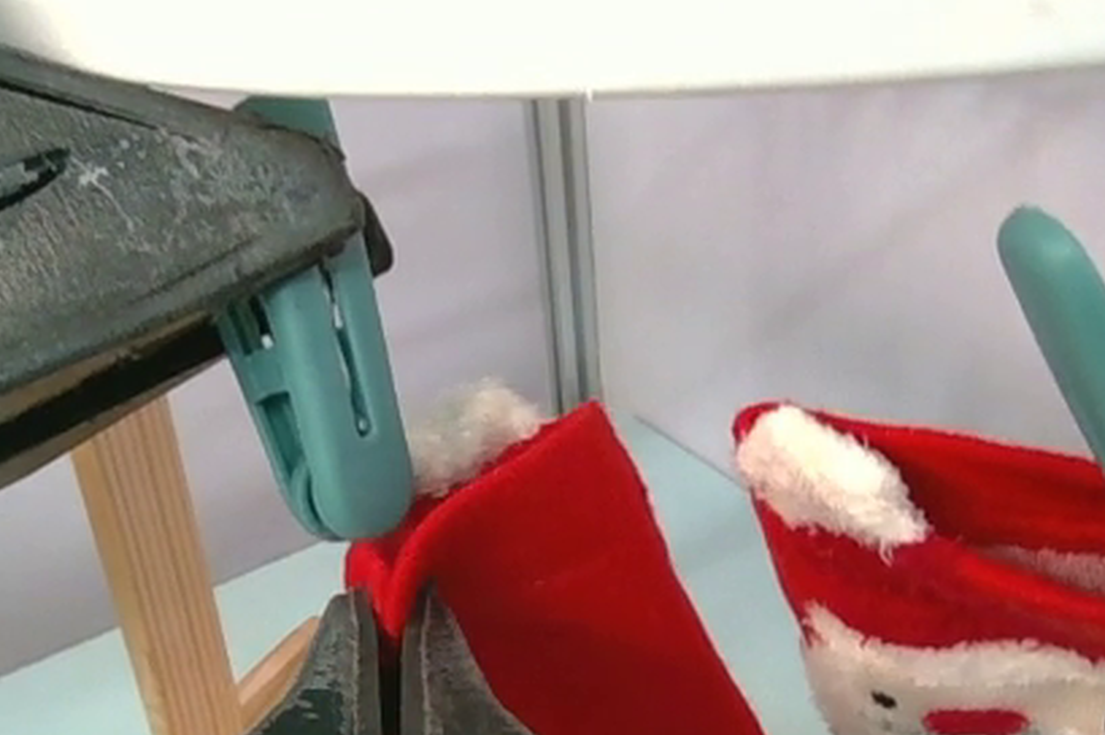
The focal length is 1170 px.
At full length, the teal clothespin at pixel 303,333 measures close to 33 mm.
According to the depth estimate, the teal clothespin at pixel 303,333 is 145 mm from the camera.
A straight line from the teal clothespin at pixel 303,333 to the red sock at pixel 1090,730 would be 106 mm long.
